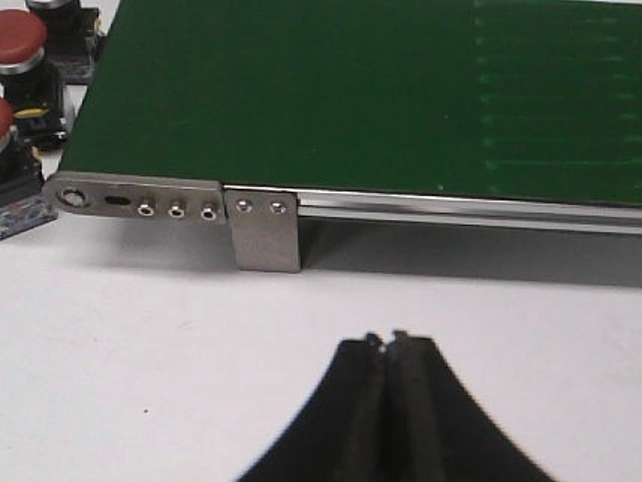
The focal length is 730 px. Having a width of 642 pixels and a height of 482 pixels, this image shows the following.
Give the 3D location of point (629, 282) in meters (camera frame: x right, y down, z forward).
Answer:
(0.167, 0.023, 0.389)

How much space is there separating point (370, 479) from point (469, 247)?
33.1 cm

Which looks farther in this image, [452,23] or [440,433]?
[452,23]

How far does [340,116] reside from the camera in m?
0.364

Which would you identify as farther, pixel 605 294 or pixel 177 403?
pixel 605 294

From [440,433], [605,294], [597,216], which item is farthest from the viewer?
[605,294]

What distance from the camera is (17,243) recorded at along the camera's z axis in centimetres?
40.9

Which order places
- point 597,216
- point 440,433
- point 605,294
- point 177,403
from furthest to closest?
point 605,294 > point 177,403 > point 597,216 > point 440,433

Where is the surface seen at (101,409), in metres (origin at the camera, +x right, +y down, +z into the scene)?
(-0.102, 0.078, 0.356)

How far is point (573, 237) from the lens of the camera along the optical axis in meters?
0.405

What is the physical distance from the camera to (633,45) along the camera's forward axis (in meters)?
0.392

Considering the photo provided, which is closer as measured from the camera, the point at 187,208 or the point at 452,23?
the point at 187,208

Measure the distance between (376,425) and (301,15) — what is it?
0.345 meters

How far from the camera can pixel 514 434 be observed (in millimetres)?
344

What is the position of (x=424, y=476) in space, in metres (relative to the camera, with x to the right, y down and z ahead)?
(0.011, 0.025, 0.078)

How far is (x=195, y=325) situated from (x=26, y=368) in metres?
0.080

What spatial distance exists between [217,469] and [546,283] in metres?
0.192

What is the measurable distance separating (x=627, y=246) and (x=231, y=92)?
0.763ft

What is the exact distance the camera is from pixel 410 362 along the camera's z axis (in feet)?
0.358

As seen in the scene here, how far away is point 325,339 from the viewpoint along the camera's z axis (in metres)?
0.373

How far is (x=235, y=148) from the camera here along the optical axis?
0.351 meters

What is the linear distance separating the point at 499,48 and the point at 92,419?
0.910 feet

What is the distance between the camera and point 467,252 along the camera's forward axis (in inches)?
15.78
